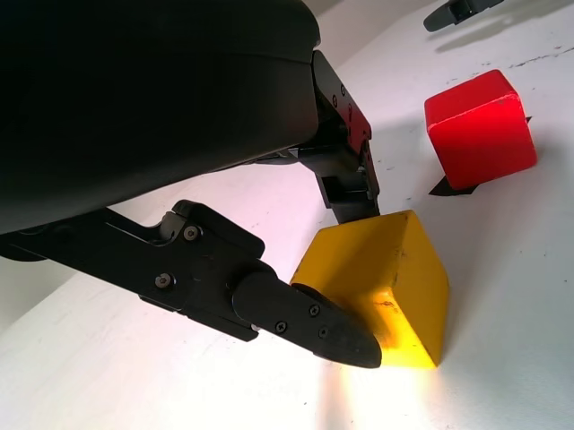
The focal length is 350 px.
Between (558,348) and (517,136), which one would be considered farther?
(517,136)

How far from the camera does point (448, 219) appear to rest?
8.25 inches

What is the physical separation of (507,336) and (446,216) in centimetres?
8.2

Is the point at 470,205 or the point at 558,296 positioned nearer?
the point at 558,296

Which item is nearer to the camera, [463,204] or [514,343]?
[514,343]

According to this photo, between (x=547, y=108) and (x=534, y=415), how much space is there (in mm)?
203

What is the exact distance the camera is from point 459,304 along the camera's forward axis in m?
0.17

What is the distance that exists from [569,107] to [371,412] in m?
0.23

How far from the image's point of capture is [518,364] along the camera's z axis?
0.14m

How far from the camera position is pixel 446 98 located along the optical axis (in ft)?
0.69

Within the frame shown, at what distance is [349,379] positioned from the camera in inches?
6.66

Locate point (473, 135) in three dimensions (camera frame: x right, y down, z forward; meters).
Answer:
(0.104, -0.042, 0.194)

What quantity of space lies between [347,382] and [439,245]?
92 mm

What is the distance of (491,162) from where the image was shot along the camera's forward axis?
0.663 ft

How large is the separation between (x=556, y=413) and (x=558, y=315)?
1.59 inches

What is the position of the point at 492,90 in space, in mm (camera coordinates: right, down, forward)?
(112, -66, 188)

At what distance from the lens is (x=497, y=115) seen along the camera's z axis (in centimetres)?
18.4

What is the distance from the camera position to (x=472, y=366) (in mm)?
145

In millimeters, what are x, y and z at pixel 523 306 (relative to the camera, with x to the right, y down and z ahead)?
(105, 42, 154)

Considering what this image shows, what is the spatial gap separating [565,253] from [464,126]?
0.08m

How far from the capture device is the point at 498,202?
0.20m
